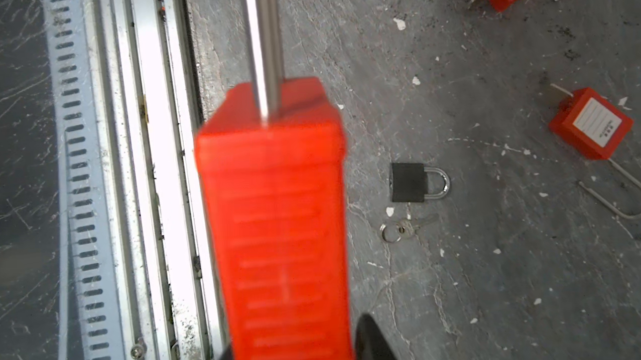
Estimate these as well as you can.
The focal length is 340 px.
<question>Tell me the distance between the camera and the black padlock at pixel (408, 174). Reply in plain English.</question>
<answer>Roughly 29.2 cm.</answer>
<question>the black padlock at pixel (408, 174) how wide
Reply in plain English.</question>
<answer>I'd say 3.0 cm.</answer>
